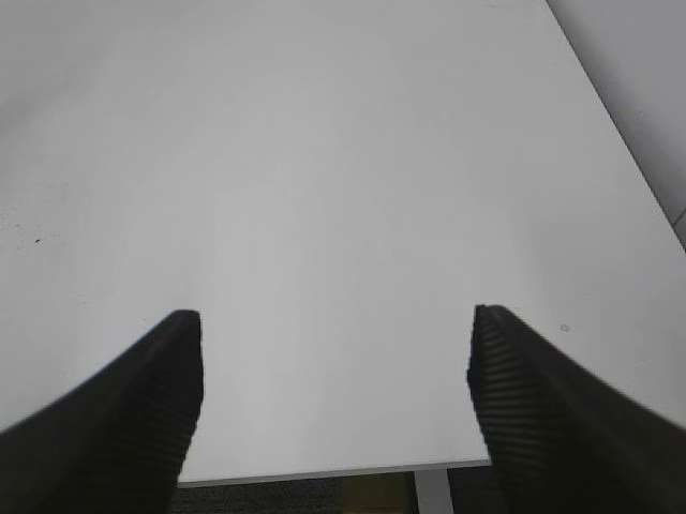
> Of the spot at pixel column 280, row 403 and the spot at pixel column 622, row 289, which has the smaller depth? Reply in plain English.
It's the spot at pixel column 280, row 403.
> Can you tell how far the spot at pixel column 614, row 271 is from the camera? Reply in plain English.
40.2 centimetres.
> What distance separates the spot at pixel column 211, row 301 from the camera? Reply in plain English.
About 38.4 centimetres.
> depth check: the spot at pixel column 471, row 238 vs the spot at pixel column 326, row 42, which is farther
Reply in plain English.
The spot at pixel column 326, row 42 is the farther one.
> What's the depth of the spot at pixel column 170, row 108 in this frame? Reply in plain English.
Roughly 50.7 centimetres.
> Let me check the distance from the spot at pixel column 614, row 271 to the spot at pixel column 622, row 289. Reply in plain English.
The distance is about 1.6 centimetres.
